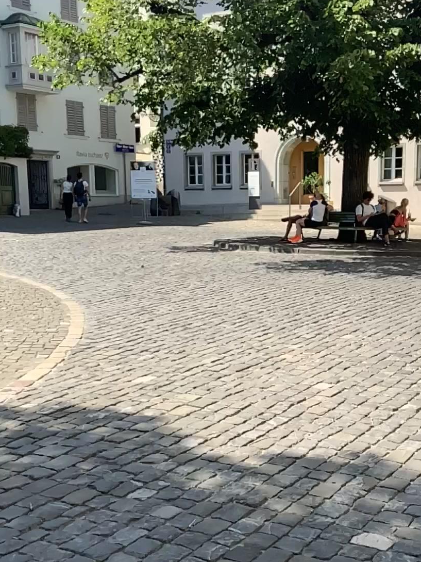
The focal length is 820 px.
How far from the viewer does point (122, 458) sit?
447 centimetres

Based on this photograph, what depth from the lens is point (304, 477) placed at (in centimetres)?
409

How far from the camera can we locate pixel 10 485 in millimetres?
4110

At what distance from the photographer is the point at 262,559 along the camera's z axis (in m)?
3.22

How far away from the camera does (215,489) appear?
3977 mm
